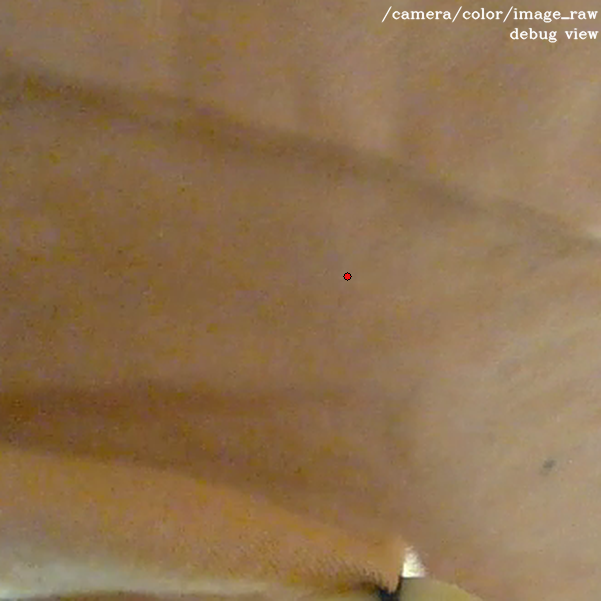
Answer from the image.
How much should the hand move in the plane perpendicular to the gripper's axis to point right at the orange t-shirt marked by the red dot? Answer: To line the gripper up with the orange t-shirt marked by the red dot, it should move 0.7 centimeters left and 2.7 centimeters up.
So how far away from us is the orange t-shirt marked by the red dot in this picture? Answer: The orange t-shirt marked by the red dot appears at a camera distance of 11.3 centimeters.
